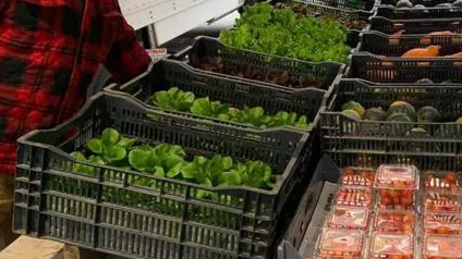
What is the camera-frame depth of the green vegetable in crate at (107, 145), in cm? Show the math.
Edge pixels: (85, 145), (129, 160)
Real span across the line of sight ≈ 15.0 cm
Span in the image = √((129 − 85)² + (160 − 145)²) = 46 px
Focal length ≈ 690 px
Depth = focal length × real span ÷ span in the image = 690 × 15.0 ÷ 46 = 225.0 cm
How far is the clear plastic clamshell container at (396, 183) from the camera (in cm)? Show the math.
Edge pixels: (374, 185), (419, 185)
Real span across the line of sight ≈ 15.7 cm
Span in the image = 419 − 374 = 45 px
Depth = focal length × real span ÷ span in the image = 690 × 15.7 ÷ 45 = 240.7 cm
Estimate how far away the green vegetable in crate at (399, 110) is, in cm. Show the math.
Edge pixels: (387, 111), (415, 111)
Real span across the line of sight ≈ 11.5 cm
Span in the image = 415 − 387 = 28 px
Depth = focal length × real span ÷ span in the image = 690 × 11.5 ÷ 28 = 283.4 cm
